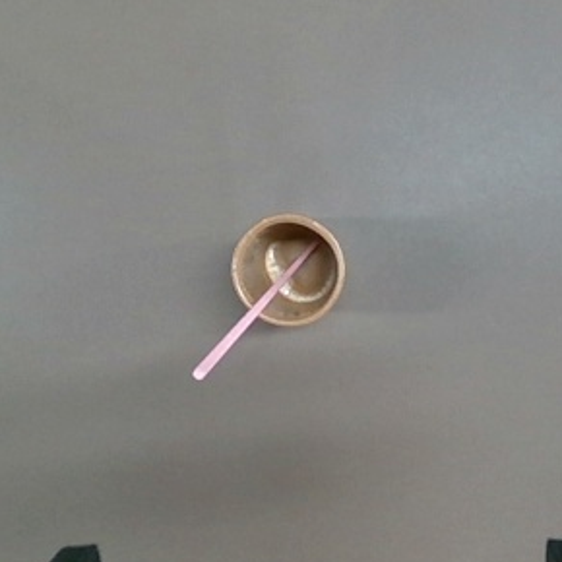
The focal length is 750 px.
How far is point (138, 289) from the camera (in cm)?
66.3
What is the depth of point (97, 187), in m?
0.66
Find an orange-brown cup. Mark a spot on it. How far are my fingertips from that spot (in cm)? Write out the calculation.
Where the fingertips would meet: pixel (325, 555), depth ~ 16.4 cm
Orange-brown cup: pixel (278, 239), depth ~ 63.6 cm
Ahead = object depth - fingertip depth = 63.6 - 16.4 = 47.2 cm
Right of the fingertips ~ -7.1 cm
Down from the fingertips ~ -9.6 cm
Total distance = sqrt(ahead**2 + right**2 + down**2) = sqrt(47.2**2 + (-7.1)**2 + (-9.6)**2) = 48.7 cm
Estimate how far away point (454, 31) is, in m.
0.65
